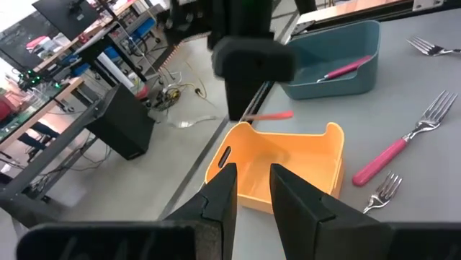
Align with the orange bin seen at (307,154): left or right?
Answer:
Right.
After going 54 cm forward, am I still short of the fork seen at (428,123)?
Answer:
No.
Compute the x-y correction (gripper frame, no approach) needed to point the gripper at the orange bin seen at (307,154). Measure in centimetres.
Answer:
Right by 12.1 cm / down by 12.0 cm.
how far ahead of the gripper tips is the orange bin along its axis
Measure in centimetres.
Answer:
27.5 cm.
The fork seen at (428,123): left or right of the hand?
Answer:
Right.
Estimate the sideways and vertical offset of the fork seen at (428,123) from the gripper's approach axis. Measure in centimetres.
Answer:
Right by 28.1 cm / down by 5.1 cm.
